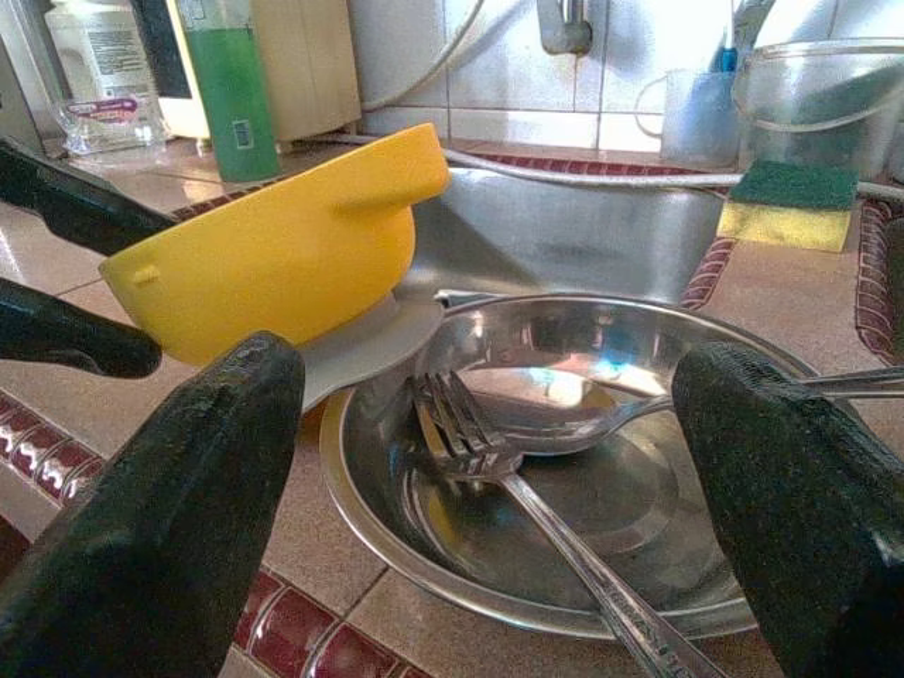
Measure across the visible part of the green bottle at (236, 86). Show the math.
Actual size ≈ 5.7 cm
Edge pixels: (201, 93), (263, 81)
Apparent size = √((263 - 201)² + (93 - 81)²) = 63 px
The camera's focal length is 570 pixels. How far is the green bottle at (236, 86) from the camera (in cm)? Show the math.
Distance from the camera = focal length × actual size / apparent size = 570 × 5.7 / 63 = 51.6 cm
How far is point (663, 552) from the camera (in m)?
0.156
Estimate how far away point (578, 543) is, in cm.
13.3
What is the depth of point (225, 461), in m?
0.066
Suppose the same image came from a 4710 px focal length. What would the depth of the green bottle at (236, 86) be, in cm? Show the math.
Distance from the camera = focal length × actual size / apparent size = 4710 × 5.7 / 63 = 426.1 cm
